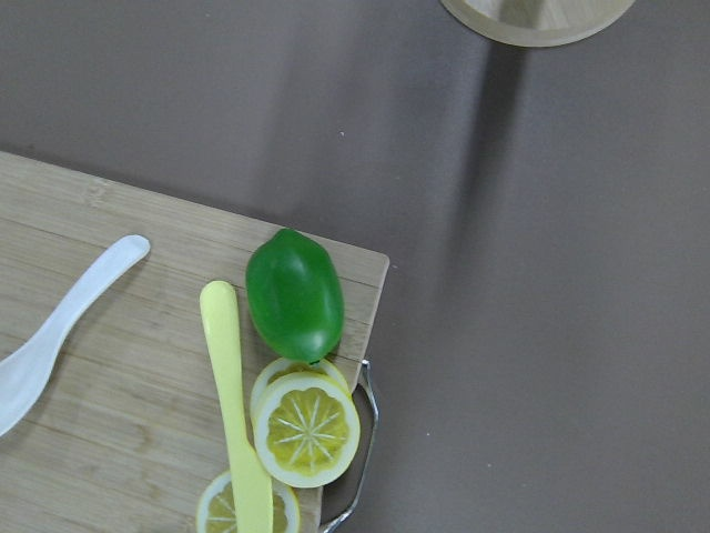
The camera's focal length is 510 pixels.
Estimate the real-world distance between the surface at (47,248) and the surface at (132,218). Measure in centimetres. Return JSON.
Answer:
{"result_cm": 5.7}
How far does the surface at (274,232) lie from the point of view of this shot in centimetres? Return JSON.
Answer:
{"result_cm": 31.1}
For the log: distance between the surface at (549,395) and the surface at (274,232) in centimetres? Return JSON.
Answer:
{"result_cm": 19.1}
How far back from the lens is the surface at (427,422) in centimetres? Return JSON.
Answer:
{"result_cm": 30.8}
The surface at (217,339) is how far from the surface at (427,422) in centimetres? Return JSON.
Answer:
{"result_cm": 13.4}
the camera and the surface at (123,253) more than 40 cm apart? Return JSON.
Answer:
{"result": false}
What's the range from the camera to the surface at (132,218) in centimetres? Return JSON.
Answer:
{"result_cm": 31.7}
